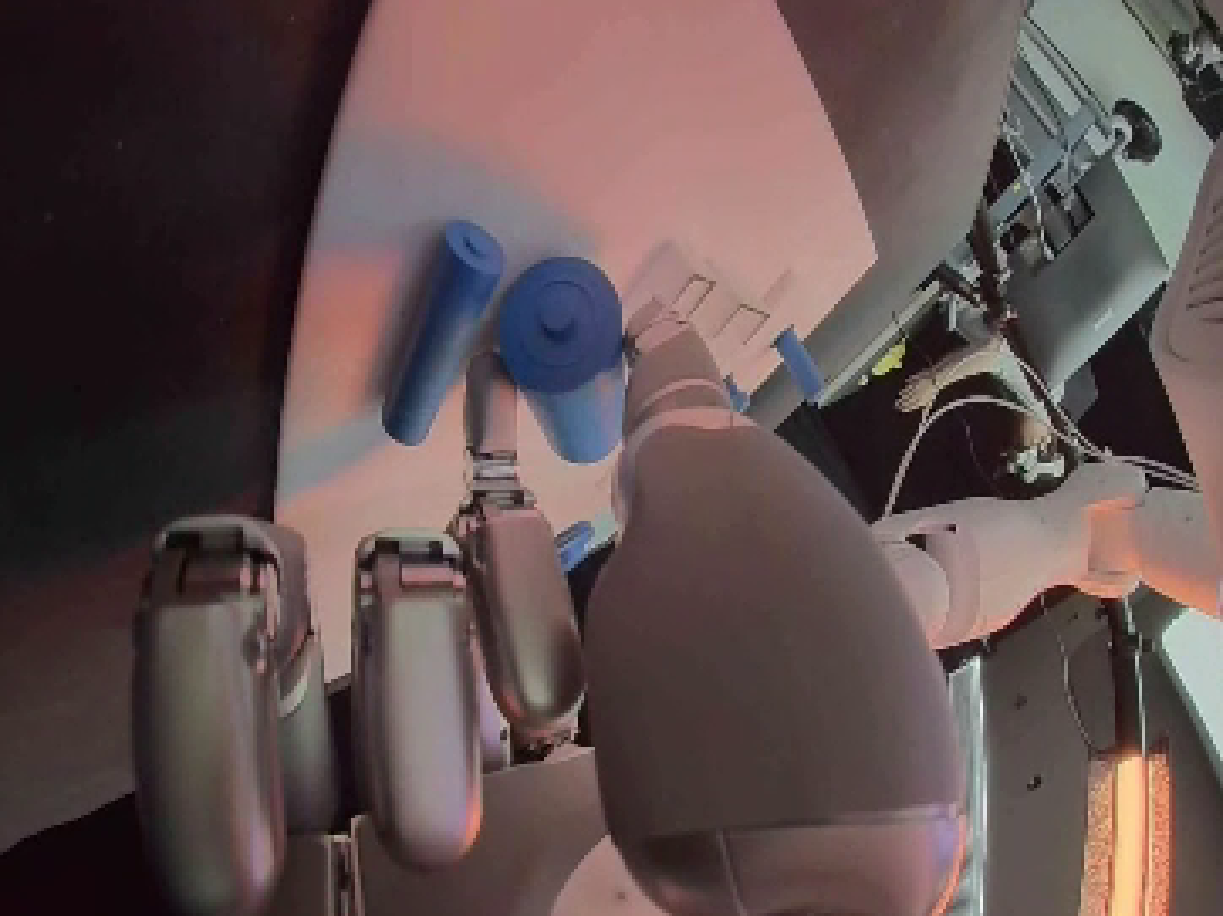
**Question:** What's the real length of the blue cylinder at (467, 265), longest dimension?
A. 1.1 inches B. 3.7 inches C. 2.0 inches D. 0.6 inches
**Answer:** C. 2.0 inches

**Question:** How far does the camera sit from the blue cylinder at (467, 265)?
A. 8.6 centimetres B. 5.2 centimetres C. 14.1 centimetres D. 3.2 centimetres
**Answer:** A. 8.6 centimetres

